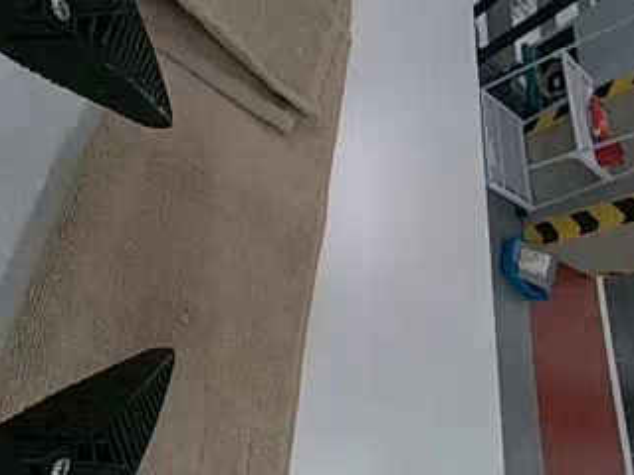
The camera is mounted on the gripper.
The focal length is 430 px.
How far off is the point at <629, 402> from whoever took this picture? Relative to the camera, the point at <629, 402> sits at a depth of 2.433 m.
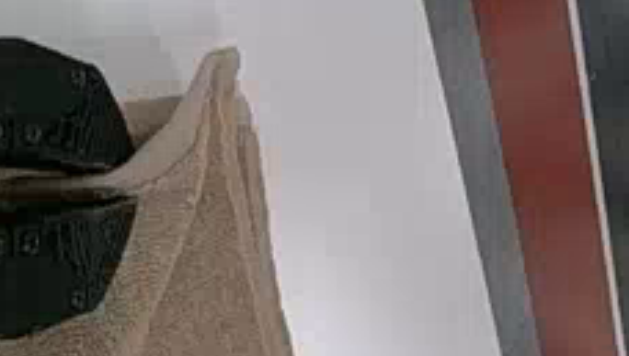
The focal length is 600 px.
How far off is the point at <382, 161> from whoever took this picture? Relative to the camera, the point at <382, 161> sits at a depth of 0.358 m.
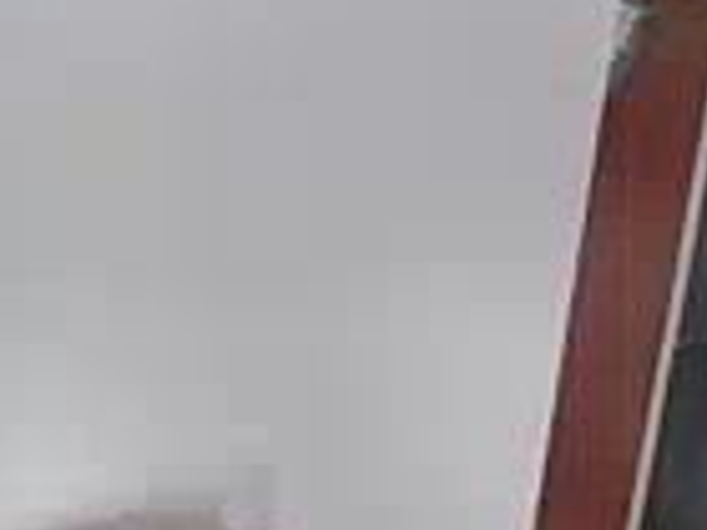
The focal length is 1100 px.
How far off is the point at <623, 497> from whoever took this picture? Relative to the camera, the point at <623, 497> sits at a depth of 3.075 m.
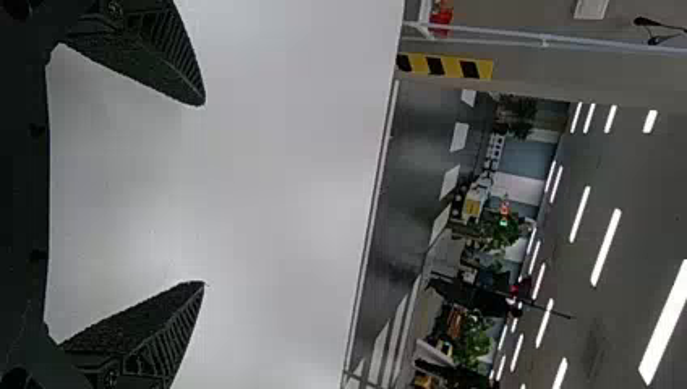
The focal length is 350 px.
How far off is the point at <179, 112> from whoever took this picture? Relative to the camera, the point at <179, 112> sits at a depth of 0.207 m.
